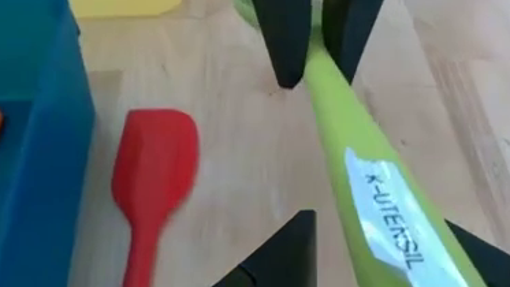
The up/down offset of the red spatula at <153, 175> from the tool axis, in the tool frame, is 0.031 m down.
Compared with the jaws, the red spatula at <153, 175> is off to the left.
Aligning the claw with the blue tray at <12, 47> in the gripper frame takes 0.157 m left and 0.029 m up.
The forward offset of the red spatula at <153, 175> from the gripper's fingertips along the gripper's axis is 0.101 m.
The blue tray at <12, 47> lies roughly 0.198 m from the fingertips.
